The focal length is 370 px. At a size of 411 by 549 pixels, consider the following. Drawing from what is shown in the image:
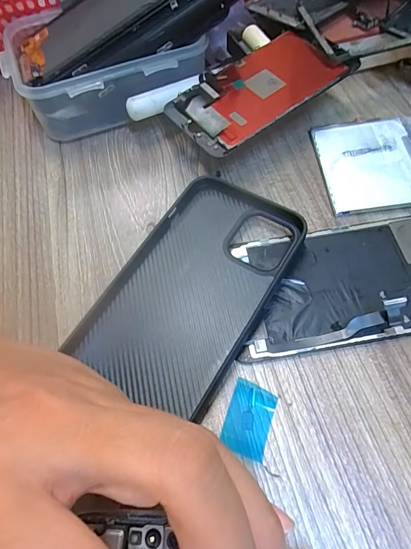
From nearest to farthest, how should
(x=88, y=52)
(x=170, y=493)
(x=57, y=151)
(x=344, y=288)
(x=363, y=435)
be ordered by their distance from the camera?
(x=170, y=493)
(x=363, y=435)
(x=344, y=288)
(x=88, y=52)
(x=57, y=151)

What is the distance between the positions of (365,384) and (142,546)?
129 mm

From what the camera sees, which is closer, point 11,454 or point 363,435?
point 11,454

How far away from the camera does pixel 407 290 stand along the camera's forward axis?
8.44 inches

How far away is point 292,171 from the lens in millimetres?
261

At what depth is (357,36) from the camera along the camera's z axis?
11.02 inches

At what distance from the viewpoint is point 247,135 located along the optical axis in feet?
0.772

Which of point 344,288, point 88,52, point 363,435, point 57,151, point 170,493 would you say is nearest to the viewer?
point 170,493

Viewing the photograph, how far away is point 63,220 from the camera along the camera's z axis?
0.251 m

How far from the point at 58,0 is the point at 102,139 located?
11.2 centimetres

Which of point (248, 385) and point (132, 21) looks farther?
point (132, 21)

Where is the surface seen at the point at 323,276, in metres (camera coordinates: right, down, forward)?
(0.070, 0.001, 0.220)

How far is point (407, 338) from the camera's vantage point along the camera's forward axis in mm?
202

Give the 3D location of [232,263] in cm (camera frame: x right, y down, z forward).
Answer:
(1.6, -0.6, 22.0)

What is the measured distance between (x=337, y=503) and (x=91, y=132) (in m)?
0.285

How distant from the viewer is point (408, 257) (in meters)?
0.224

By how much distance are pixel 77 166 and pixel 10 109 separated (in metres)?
0.091

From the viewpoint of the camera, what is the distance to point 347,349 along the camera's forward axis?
202 mm

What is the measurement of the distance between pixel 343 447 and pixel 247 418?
0.157 feet

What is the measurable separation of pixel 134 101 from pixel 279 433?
22.8 centimetres

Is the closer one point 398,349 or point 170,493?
point 170,493

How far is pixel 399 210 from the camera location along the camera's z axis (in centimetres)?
23.9

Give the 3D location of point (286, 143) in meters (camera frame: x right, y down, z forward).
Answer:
(0.060, -0.097, 0.274)
